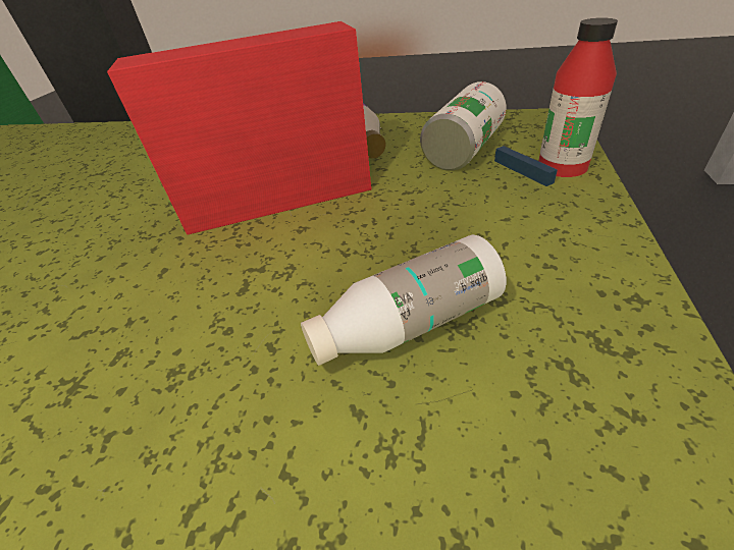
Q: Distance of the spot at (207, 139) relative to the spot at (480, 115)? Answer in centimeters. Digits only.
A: 29
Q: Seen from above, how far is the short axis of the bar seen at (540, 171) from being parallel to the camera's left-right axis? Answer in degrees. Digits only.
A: 24
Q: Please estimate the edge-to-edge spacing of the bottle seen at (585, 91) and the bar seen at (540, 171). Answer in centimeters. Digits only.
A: 1
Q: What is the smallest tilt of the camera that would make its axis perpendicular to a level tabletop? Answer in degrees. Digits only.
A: 49
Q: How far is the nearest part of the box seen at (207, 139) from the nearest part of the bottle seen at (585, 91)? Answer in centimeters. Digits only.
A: 19
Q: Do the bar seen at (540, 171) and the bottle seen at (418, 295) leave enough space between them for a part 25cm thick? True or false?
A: False.
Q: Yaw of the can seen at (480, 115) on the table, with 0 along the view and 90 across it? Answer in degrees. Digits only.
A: 36
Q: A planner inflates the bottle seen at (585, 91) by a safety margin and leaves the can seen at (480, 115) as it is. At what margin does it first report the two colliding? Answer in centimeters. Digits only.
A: 6
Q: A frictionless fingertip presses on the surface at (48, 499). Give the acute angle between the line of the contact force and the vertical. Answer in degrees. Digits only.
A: 0
